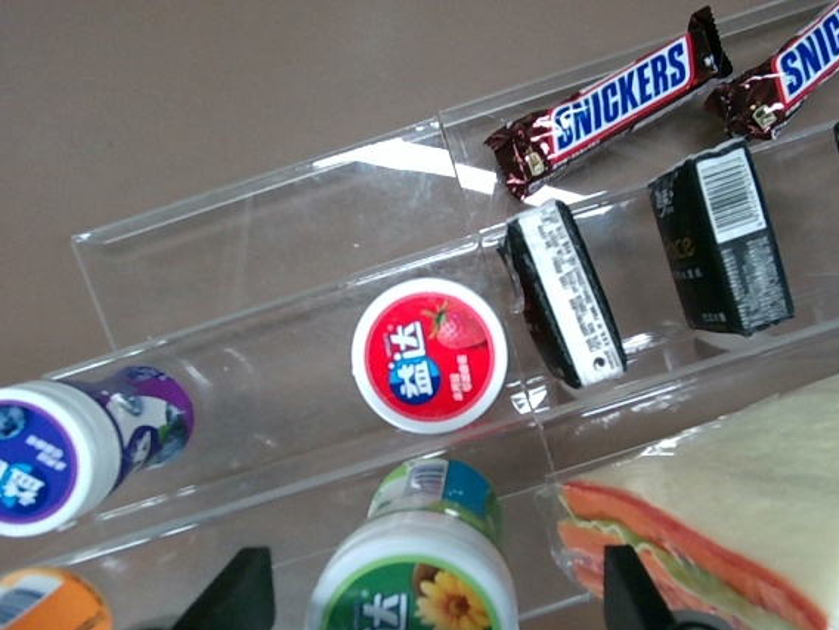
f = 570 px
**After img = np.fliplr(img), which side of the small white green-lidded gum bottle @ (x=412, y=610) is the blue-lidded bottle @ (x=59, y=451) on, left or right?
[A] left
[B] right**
[B]

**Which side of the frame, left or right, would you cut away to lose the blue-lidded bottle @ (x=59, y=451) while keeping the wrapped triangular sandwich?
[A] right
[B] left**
[B]

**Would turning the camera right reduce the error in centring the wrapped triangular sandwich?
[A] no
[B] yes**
[B]

